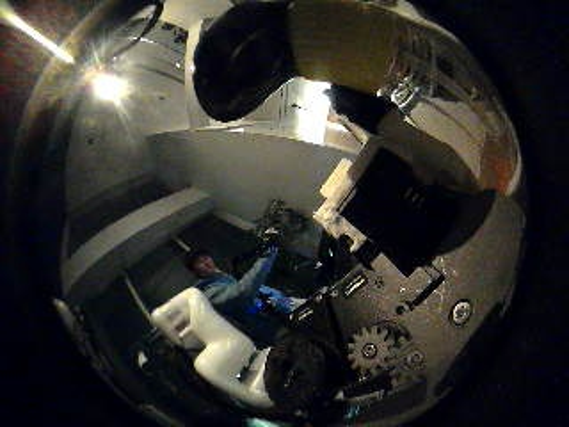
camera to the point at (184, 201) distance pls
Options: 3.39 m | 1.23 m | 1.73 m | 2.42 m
2.42 m
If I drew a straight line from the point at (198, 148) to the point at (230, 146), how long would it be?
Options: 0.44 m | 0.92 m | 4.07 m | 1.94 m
0.92 m
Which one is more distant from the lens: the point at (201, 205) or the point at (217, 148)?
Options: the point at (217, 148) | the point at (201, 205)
the point at (201, 205)
